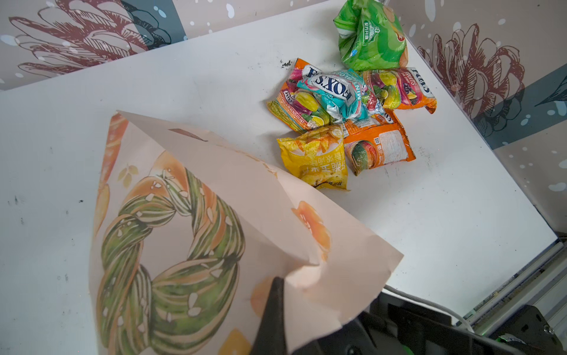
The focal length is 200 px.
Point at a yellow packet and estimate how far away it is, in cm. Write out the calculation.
Location: (311, 153)
Edge pixels: (284, 164), (344, 156)
Apparent size = sqrt((344 - 284)^2 + (164 - 156)^2) = 61 px
True size: about 10.5 cm
Depth = focal length * true size / apparent size = 200 * 10.5 / 61 = 34.4 cm
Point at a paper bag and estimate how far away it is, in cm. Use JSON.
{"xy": [207, 222], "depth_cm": 12.4}
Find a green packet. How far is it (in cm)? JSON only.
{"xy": [369, 27], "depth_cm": 37.8}
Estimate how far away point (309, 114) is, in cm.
38.4
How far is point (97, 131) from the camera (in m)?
0.373
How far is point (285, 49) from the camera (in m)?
0.472
